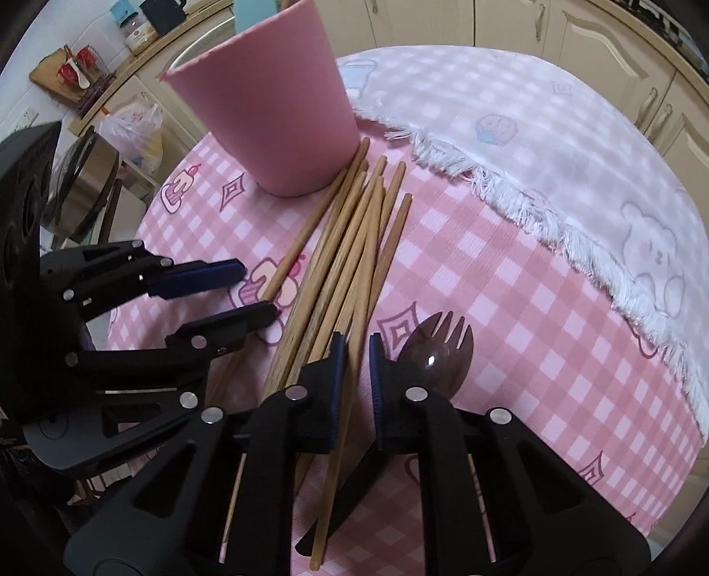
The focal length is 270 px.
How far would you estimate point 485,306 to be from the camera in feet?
0.397

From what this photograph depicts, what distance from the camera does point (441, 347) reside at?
12.0cm

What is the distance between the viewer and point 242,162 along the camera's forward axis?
0.478ft

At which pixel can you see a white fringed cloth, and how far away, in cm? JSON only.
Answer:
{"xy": [531, 132], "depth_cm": 14.2}

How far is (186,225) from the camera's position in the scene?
18.7cm

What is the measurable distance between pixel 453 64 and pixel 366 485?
1.022ft

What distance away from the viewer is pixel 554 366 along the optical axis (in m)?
0.103

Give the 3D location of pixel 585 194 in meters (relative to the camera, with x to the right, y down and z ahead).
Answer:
(0.142, -0.048, 0.120)

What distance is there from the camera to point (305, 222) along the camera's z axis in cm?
15.9

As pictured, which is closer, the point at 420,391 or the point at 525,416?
the point at 420,391

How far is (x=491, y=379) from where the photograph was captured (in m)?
0.110

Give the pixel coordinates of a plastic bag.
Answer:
[132, 129]

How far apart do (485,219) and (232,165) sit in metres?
0.191

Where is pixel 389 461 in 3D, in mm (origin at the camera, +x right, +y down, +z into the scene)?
(16, 90, 107)

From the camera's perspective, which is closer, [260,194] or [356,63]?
[260,194]

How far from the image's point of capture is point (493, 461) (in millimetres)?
54

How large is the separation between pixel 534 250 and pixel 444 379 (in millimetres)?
81

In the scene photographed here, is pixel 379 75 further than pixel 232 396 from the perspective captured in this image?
Yes

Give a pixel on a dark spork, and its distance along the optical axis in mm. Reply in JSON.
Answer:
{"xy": [437, 349], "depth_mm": 120}

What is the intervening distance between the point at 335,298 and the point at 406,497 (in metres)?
0.109
